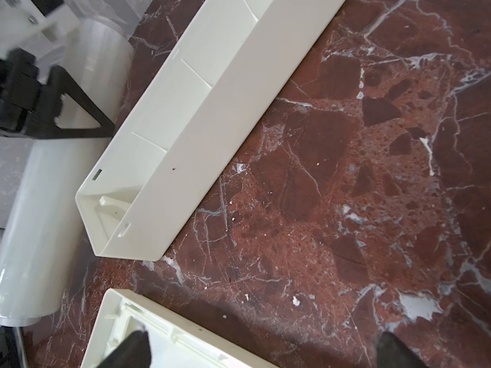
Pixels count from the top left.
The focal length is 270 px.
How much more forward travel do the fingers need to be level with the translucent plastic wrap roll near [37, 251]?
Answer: 165 millimeters
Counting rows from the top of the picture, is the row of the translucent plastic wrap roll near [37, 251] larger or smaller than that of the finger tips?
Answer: smaller
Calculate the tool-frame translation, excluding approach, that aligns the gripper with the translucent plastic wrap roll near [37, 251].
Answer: left 236 millimeters; down 98 millimeters
